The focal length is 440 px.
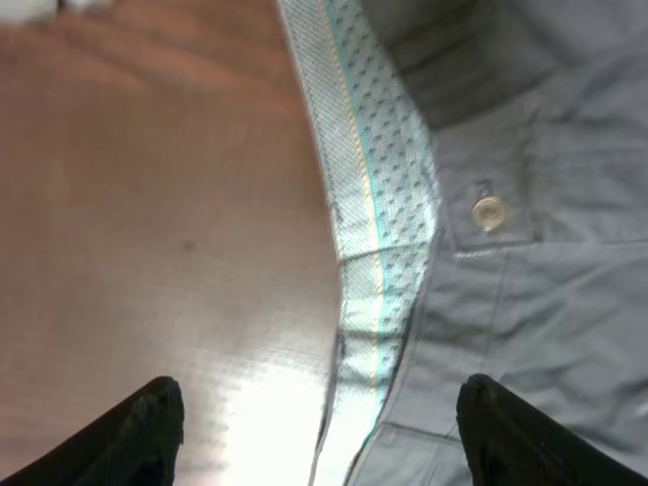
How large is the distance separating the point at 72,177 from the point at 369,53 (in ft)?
0.50

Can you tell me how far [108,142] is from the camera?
0.675ft

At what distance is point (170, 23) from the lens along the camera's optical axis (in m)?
0.20

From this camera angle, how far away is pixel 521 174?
209mm

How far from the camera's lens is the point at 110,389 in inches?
8.76

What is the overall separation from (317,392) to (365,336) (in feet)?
0.13

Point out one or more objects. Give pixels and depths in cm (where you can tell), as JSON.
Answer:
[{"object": "patterned inner waistband", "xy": [380, 203], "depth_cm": 20.7}, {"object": "button", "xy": [490, 212]}]

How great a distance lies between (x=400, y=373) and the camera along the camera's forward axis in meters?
0.21

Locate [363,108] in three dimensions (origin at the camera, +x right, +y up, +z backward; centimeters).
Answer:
(1.8, 6.2, -20.4)

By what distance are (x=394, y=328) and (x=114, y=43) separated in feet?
0.62

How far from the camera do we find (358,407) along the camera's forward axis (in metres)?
0.22

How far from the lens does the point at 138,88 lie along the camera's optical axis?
20.3 cm

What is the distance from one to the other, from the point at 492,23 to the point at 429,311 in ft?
0.45

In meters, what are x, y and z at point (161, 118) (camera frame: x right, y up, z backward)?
(-0.076, 0.059, -0.205)

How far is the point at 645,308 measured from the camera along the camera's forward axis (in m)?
0.21
